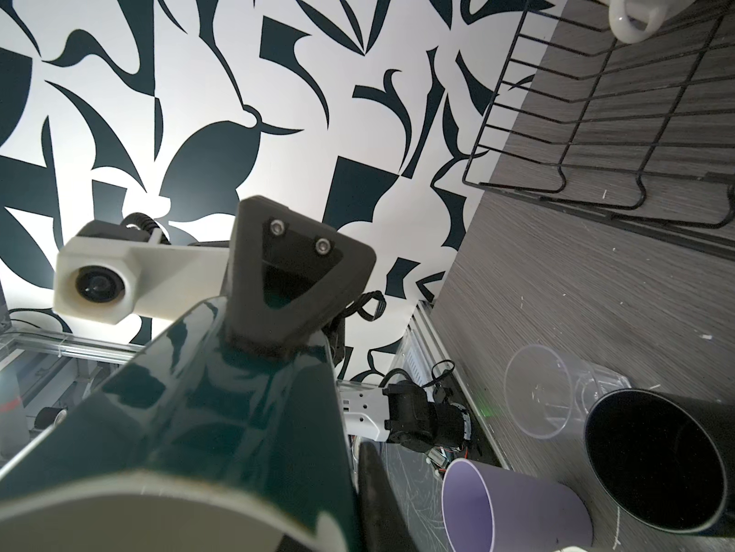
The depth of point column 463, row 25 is 542 mm.
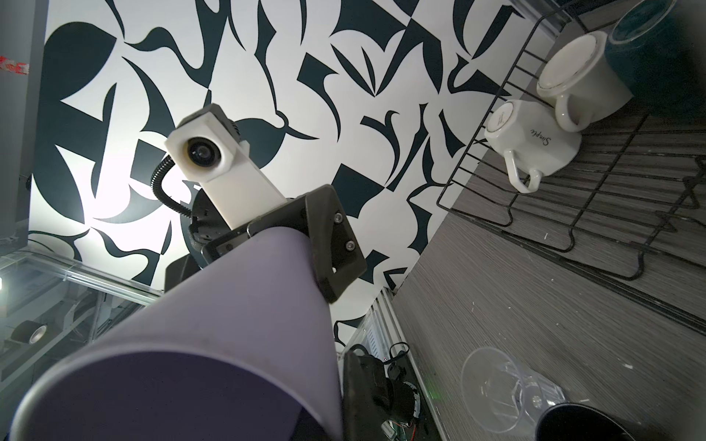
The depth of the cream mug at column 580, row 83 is 312 mm.
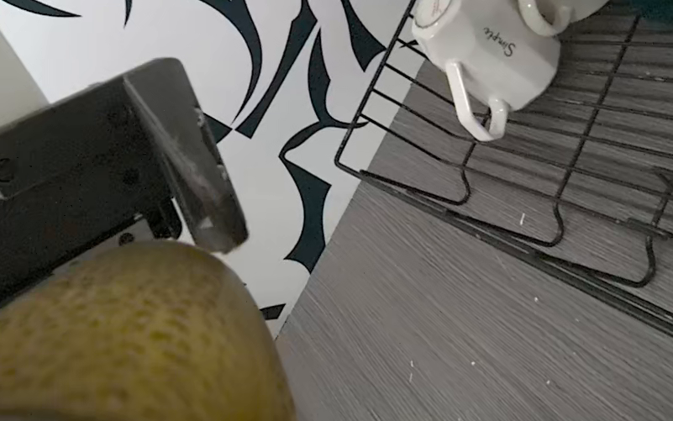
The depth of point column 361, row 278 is 631 mm.
